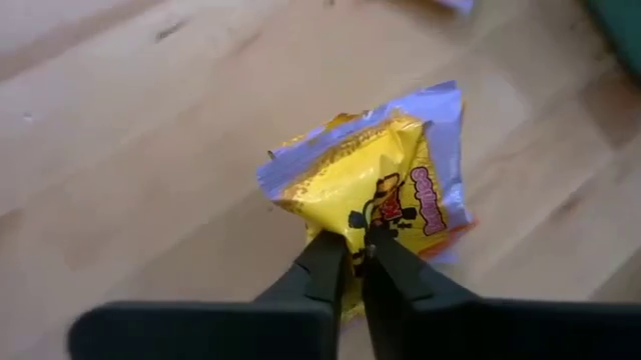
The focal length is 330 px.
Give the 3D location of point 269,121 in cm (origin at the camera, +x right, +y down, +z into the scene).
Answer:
(-2.2, -2.6, 13.5)

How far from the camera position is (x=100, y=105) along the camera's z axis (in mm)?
124

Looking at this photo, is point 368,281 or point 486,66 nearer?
point 368,281

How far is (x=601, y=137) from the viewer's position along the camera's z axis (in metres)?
0.166

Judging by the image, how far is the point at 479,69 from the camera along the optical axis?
15.7 cm

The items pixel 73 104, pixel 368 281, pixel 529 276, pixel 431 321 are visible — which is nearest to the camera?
pixel 431 321

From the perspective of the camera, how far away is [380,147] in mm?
95

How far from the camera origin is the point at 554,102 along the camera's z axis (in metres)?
0.163

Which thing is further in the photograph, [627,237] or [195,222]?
[627,237]

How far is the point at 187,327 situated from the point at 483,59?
0.564 feet

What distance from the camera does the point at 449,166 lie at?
0.102m

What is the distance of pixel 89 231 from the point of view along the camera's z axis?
11.9cm

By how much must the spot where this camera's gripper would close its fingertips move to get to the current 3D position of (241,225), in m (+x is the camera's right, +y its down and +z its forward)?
(-0.042, -0.002, 0.019)

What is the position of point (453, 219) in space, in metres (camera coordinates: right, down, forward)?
(0.042, 0.012, 0.105)

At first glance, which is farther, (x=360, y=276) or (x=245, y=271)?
(x=245, y=271)

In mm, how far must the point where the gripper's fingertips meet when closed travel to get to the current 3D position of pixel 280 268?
37

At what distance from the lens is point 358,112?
0.143 metres

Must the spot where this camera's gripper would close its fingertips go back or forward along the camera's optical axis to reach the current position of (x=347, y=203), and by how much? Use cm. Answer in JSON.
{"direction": "back", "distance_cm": 2.0}

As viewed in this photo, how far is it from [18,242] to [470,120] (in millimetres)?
189

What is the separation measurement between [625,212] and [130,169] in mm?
232

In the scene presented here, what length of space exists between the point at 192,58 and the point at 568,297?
0.658ft

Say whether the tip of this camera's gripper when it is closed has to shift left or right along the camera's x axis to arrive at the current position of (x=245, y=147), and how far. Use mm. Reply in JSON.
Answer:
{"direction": "left", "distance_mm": 41}

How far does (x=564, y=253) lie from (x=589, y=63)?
10.1 centimetres

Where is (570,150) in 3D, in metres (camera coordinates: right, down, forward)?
(0.124, -0.016, 0.161)

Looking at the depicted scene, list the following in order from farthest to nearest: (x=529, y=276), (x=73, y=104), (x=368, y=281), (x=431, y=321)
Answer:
(x=529, y=276) → (x=73, y=104) → (x=368, y=281) → (x=431, y=321)

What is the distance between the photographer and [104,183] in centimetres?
12.2
